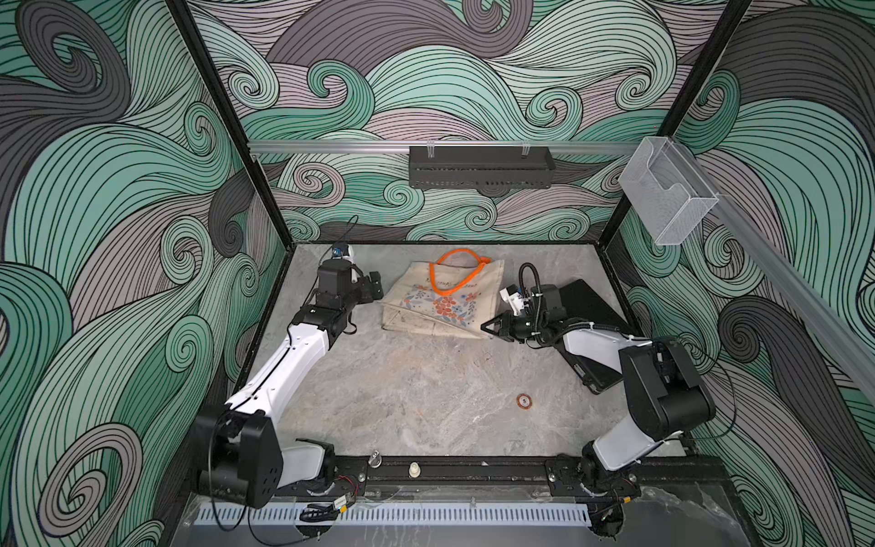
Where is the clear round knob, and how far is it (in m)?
(376, 461), 0.752 m
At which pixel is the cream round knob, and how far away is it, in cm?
(415, 471), 72.6 cm
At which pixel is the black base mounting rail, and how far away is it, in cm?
(362, 472), 75.5 cm
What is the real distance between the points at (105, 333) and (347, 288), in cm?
41.3
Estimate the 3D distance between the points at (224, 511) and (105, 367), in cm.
39.5
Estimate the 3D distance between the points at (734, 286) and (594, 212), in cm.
51.4
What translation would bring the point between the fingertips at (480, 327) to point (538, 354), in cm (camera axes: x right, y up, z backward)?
17.3, -8.5, -4.5
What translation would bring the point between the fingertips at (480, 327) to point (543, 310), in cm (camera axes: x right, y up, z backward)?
12.0, 6.7, 15.3
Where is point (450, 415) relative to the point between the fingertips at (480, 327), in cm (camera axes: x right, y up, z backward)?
-8.5, -21.2, 6.2
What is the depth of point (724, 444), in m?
0.770
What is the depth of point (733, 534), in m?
0.684
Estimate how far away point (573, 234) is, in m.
1.262
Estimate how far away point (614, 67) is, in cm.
83.4
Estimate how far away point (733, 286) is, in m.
0.751
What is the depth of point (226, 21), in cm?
74.7
